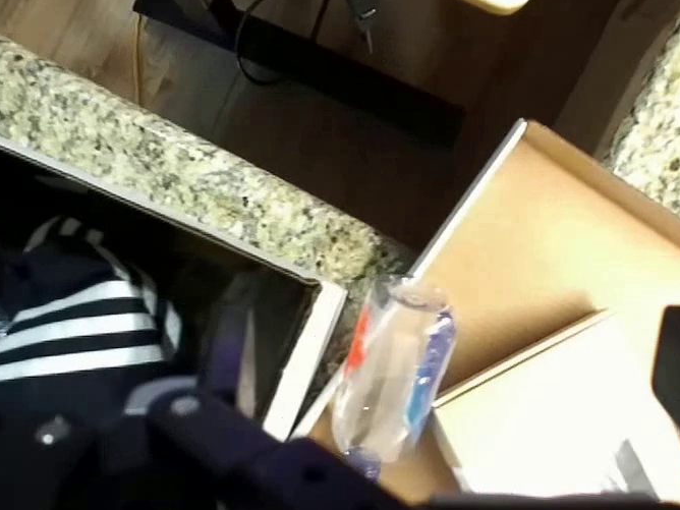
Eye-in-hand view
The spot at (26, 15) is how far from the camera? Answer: Roughly 60.8 in from the viewpoint.
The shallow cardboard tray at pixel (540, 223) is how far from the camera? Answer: Roughly 24.0 in from the viewpoint.
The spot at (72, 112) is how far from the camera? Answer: Roughly 25.1 in from the viewpoint.
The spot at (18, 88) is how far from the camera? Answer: Roughly 25.2 in from the viewpoint.
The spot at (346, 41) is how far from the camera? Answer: Roughly 58.4 in from the viewpoint.
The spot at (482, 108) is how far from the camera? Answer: Roughly 58.2 in from the viewpoint.
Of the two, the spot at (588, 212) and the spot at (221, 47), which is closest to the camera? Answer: The spot at (588, 212) is in front.
